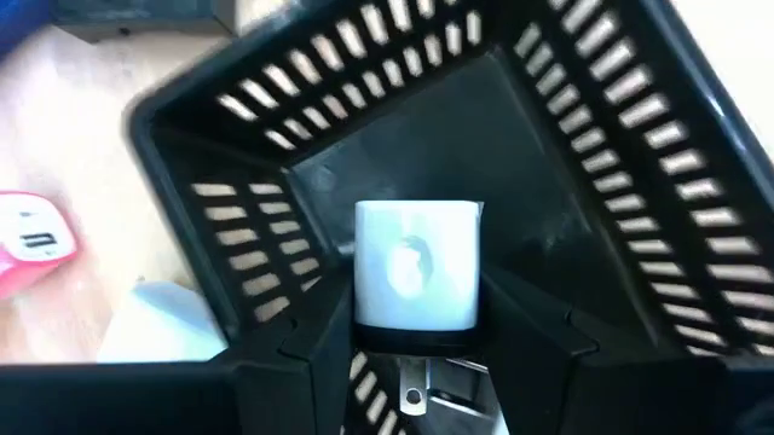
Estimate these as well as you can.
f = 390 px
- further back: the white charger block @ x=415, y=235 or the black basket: black basket
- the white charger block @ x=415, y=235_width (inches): 1.1
